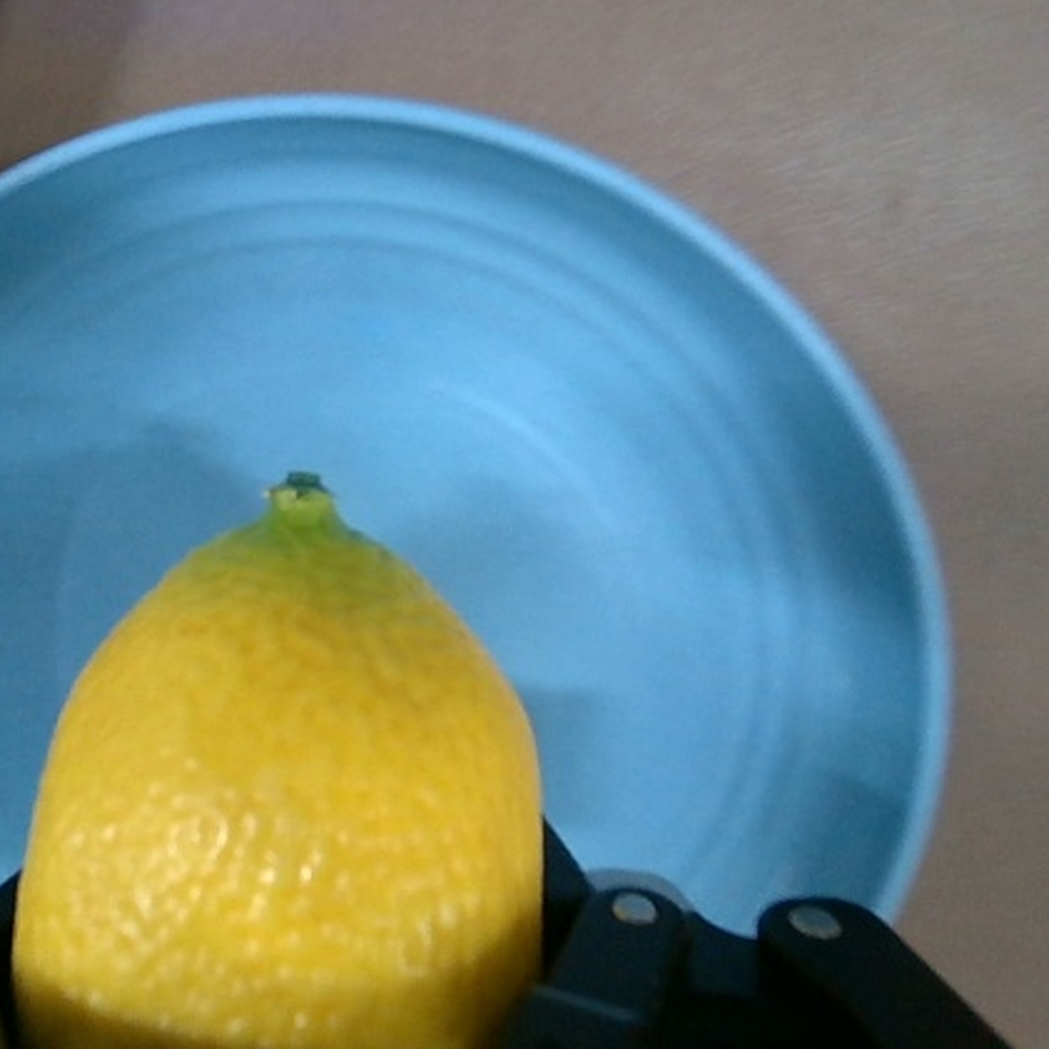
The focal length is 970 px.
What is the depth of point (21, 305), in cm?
15.5
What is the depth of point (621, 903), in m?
0.108
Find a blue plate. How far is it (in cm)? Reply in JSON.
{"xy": [551, 389], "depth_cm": 15.9}
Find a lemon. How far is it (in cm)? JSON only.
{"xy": [285, 843], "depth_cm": 8.9}
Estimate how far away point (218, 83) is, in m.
0.160
